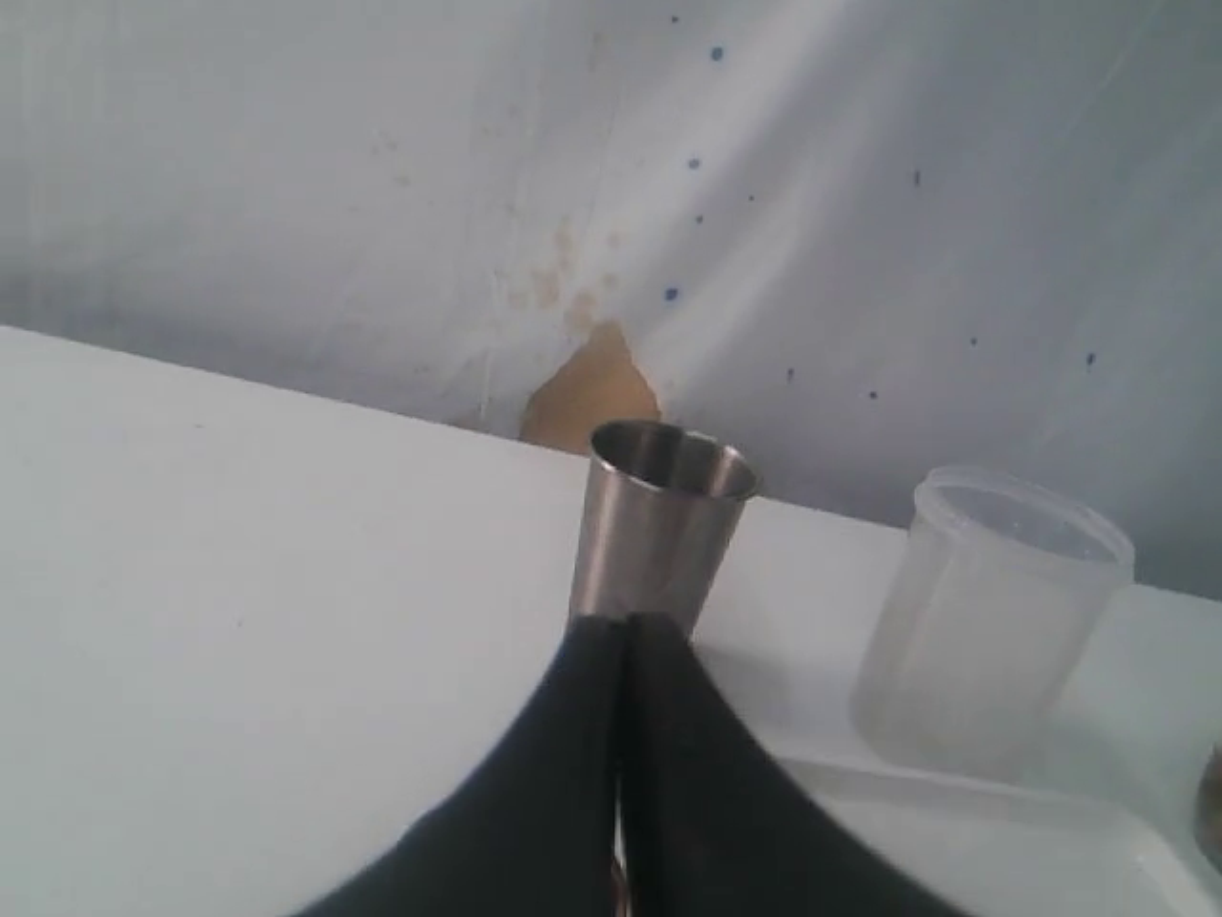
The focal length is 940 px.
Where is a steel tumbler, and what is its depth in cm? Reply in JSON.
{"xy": [661, 518], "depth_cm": 42.3}
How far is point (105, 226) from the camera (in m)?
0.781
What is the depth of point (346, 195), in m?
0.760
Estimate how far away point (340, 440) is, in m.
0.691
